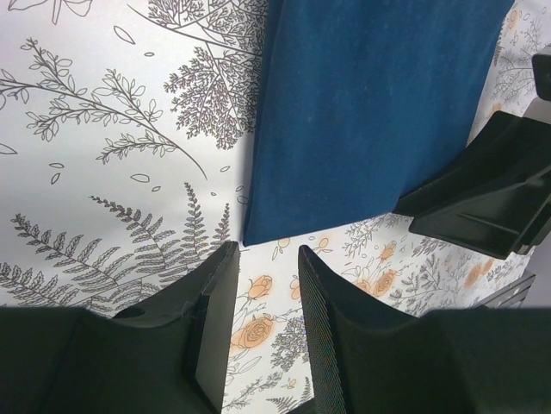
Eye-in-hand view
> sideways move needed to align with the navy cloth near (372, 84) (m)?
Right by 0.062 m.
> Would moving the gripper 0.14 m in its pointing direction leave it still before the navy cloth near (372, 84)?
No.
